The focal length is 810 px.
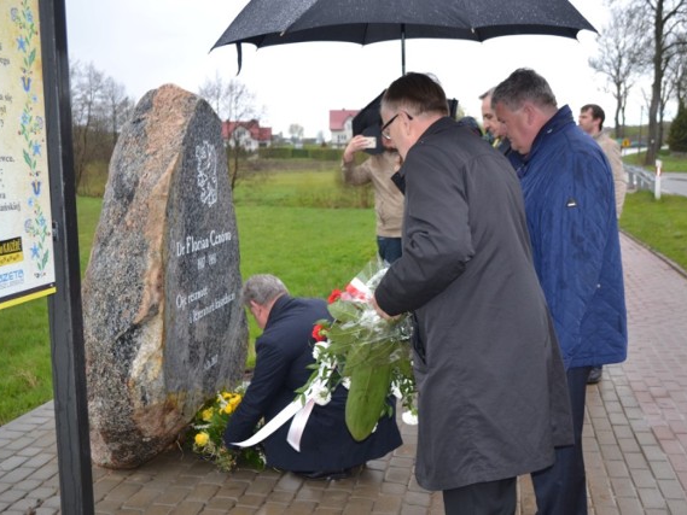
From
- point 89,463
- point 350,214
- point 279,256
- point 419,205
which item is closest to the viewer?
point 419,205

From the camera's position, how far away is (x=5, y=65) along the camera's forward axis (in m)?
2.68

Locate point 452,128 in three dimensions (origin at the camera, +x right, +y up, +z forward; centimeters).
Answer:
(37, 44, 272)

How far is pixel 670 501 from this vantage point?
13.8 feet

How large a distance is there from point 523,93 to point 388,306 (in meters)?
1.30

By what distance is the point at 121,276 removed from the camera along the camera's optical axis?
4481mm

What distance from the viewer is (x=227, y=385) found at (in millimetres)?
5449

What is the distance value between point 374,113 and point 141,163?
1596 millimetres

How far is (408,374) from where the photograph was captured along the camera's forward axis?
11.3 feet

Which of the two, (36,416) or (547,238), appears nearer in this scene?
(547,238)

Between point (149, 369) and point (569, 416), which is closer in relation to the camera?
point (569, 416)

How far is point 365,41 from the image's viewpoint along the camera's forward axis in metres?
4.89

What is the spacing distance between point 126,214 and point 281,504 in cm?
182

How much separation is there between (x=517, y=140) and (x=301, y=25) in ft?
3.48

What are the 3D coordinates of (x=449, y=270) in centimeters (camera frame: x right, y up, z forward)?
(33, -4, 248)

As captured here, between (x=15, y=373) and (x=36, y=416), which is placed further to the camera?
(x=15, y=373)

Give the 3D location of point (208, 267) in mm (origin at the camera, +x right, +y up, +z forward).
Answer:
(-851, -61, 5091)

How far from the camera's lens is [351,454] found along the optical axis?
14.5ft

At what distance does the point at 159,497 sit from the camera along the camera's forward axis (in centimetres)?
427

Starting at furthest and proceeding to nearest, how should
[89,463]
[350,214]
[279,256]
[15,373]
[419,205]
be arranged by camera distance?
[350,214]
[279,256]
[15,373]
[89,463]
[419,205]

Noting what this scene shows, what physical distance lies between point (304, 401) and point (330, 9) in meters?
1.87

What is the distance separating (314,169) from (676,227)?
9.46 metres

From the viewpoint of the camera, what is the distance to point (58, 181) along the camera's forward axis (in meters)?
2.99
